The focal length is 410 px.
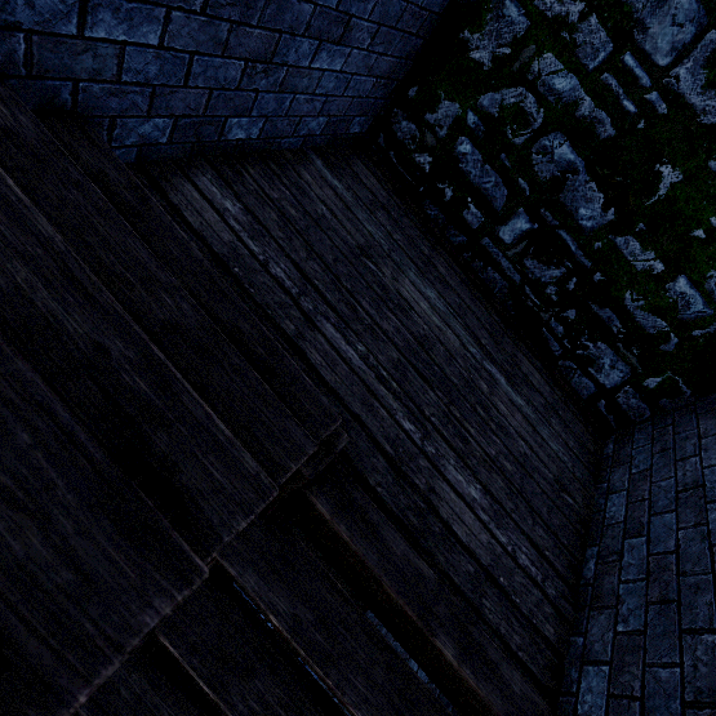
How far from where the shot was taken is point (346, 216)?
352 cm

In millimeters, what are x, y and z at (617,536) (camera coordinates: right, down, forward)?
(1961, 1345, 2966)

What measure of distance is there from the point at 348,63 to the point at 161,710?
4.07 m

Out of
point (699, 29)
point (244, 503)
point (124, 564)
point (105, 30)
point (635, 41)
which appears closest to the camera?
point (124, 564)

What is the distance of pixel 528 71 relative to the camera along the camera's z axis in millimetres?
3331

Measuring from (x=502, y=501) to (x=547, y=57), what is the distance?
134 inches

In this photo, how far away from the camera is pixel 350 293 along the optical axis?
10.1 ft

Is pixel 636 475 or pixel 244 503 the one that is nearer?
pixel 244 503

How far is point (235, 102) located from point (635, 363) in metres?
3.94

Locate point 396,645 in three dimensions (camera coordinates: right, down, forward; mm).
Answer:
(376, 2735, 3811)

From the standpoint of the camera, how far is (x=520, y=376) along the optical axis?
12.5ft

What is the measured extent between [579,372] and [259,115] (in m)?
3.65

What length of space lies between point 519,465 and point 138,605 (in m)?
2.92

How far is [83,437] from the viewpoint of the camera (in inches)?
34.0

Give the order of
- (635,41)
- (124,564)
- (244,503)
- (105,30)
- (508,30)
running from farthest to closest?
(508,30)
(635,41)
(105,30)
(244,503)
(124,564)

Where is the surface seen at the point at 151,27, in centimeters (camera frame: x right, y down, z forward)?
(-93, -150, 199)

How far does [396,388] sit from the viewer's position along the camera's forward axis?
9.23ft

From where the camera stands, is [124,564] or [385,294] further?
[385,294]

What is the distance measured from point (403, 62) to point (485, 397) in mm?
2986

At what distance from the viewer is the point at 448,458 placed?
9.02 feet

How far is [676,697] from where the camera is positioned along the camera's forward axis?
186 centimetres

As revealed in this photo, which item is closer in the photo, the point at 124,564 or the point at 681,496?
the point at 124,564

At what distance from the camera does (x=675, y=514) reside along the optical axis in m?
2.75
